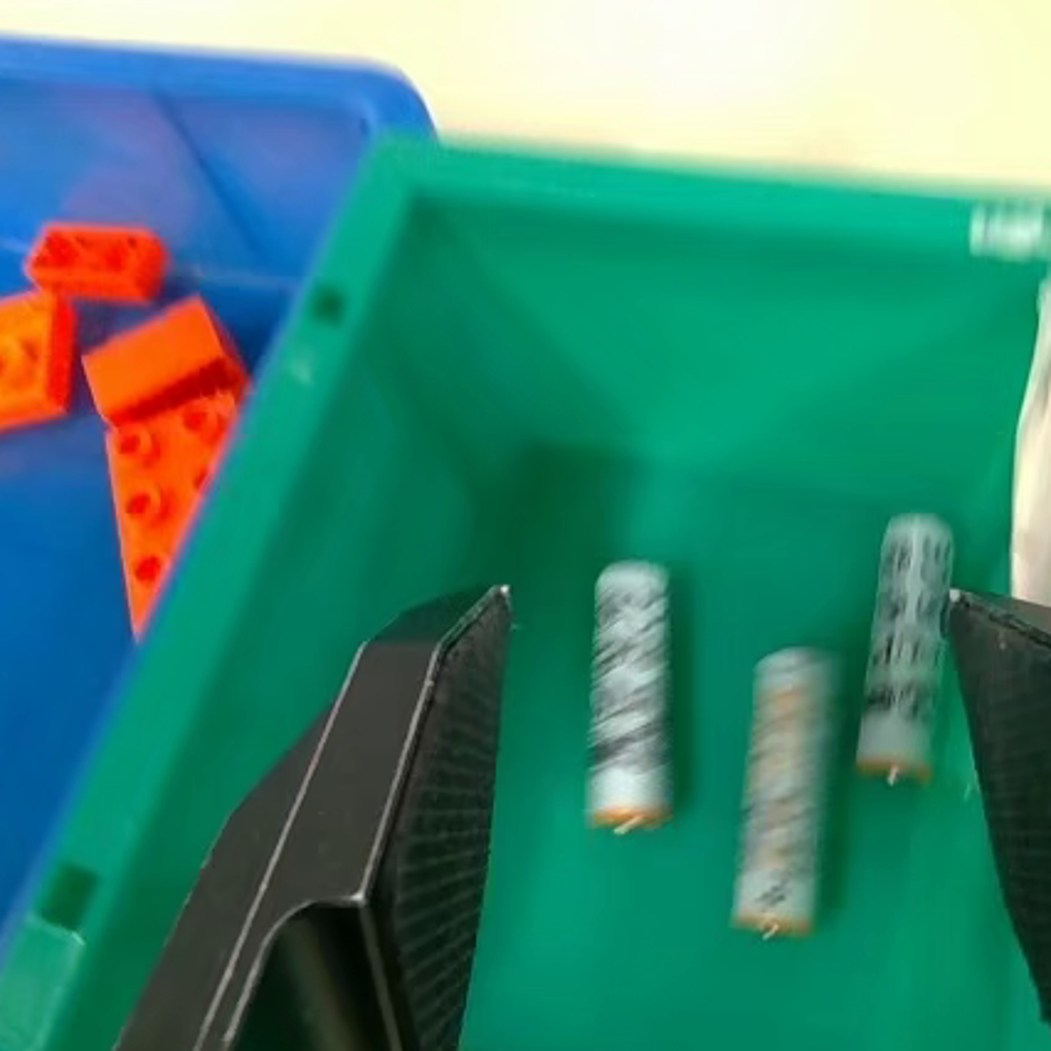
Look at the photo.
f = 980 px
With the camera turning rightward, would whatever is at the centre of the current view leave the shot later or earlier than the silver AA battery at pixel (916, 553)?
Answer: earlier
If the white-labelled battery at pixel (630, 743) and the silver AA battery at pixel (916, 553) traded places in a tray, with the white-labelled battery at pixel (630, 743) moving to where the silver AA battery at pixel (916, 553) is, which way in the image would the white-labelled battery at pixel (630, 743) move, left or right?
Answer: right
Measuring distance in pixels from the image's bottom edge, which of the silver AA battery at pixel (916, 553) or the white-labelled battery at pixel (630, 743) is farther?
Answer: the silver AA battery
